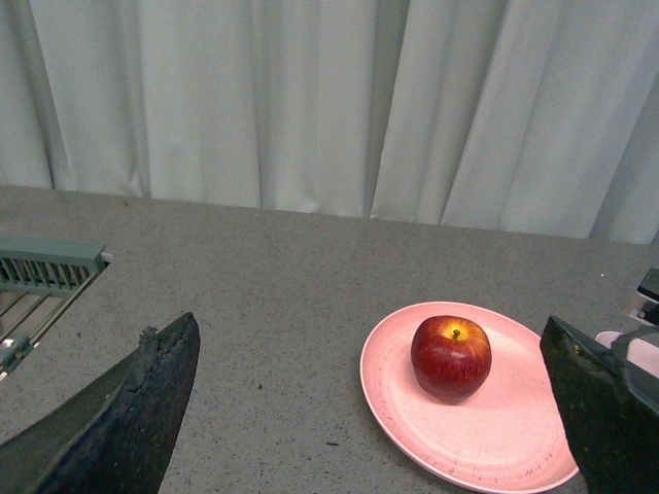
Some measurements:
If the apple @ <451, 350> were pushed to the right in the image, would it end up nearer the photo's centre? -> No.
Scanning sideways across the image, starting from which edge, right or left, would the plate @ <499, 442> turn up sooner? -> Right.
